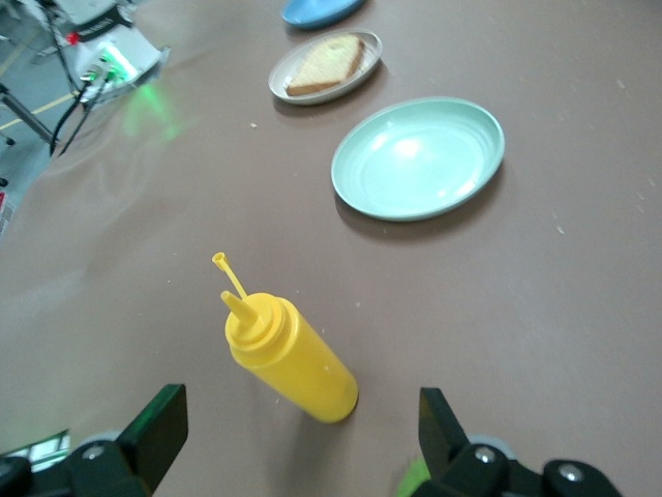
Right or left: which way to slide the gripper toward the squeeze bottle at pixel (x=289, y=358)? left
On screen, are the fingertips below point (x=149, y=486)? no
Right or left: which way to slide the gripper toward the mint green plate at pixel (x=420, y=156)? right
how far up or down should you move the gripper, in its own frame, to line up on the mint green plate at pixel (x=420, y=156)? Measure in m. up: 0.135 metres
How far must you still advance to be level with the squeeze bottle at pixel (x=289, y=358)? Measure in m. about 0.071 metres
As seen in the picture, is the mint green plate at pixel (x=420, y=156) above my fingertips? yes
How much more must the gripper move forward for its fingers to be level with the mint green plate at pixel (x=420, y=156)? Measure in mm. about 338 millimetres
